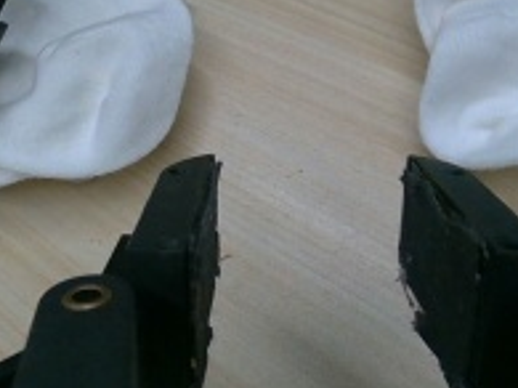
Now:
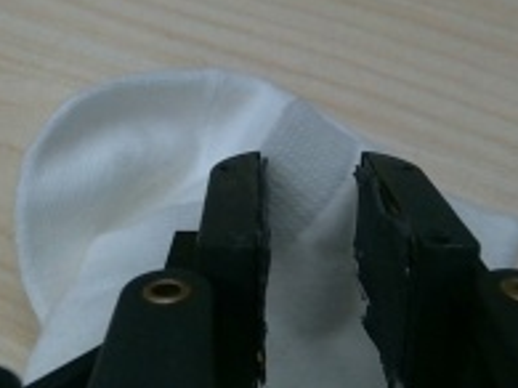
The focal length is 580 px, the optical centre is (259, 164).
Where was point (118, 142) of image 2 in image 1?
out of view
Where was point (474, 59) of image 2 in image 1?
out of view
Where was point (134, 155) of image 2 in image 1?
out of view
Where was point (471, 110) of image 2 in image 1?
out of view
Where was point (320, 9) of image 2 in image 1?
out of view
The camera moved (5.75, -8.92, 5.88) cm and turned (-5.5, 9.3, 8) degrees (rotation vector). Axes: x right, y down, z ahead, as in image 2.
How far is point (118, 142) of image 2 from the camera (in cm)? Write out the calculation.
Same point in image 1: out of view, so can't triangulate
Depth ≈ 10.7 cm
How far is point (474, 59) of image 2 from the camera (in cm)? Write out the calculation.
Same point in image 1: out of view, so can't triangulate
Depth ≈ 15.8 cm
